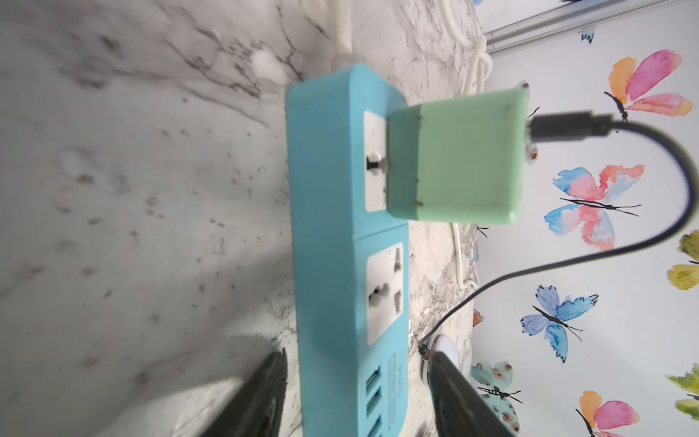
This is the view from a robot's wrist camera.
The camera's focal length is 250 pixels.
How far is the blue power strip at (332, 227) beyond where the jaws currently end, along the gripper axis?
1.6 cm
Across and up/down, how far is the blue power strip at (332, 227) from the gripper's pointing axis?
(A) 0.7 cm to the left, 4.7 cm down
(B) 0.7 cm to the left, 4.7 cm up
B
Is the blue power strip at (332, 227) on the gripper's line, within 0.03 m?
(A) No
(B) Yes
A
